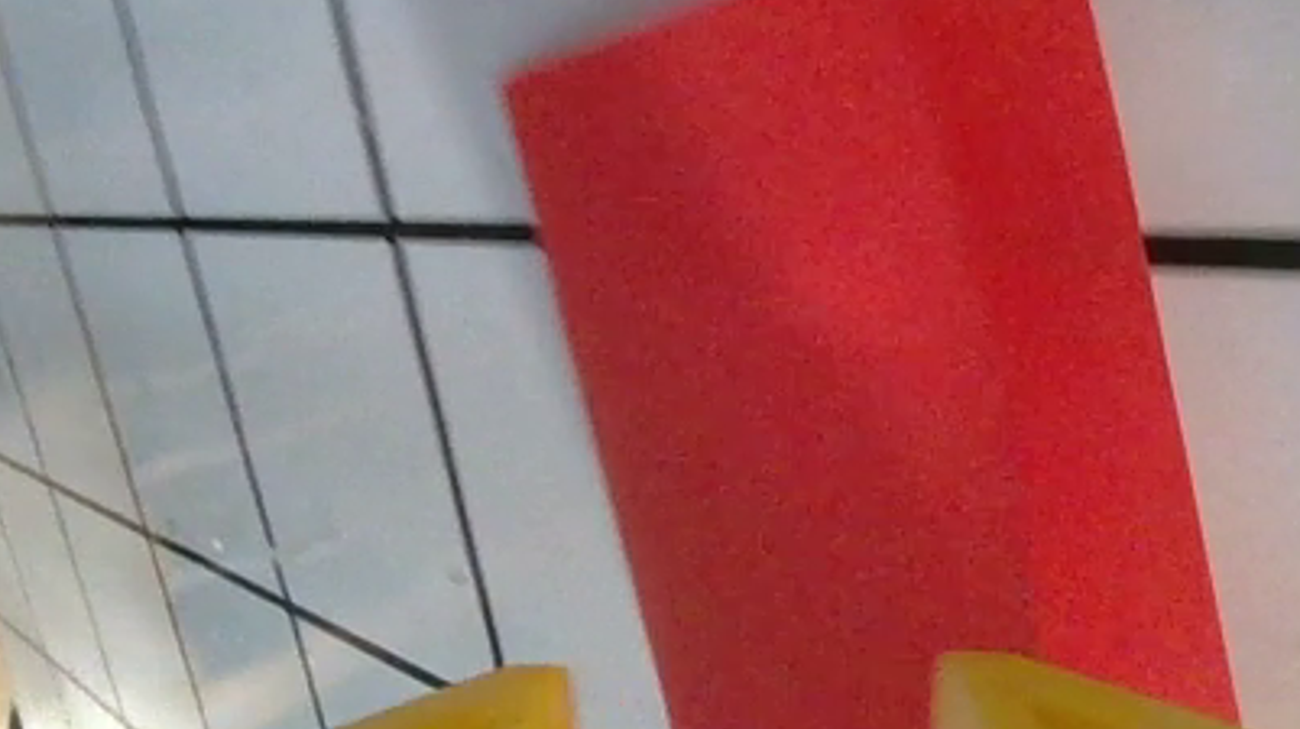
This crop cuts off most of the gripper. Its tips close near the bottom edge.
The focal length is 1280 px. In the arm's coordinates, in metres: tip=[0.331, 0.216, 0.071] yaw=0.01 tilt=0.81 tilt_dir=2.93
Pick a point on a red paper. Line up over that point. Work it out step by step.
Red paper: at (834, 199)
Spot straight below the gripper: (1137, 470)
Offset right in the picture ≈ -0.037 m
Offset up in the picture ≈ 0.023 m
Picture right, in the arm's axes = (cos(yaw), sin(yaw)) = (cos(0.01), sin(0.01)) = (1.000, 0.010)
Picture up, in the arm's axes = (-sin(yaw), cos(yaw)) = (-0.010, 1.000)
Move = offset right × picture right + offset up × picture up = -0.037 × (1.000, 0.010) + 0.023 × (-0.010, 1.000) = (-0.037, 0.023) m
New position = tip + move = (0.331, 0.216) + (-0.037, 0.023) = (0.294, 0.239) m
Distance to move = √((-0.037)² + 0.023²) = 0.044 m
Lined up before moving (within 0.02 m)? 0.044 ≥ 0.02, so no
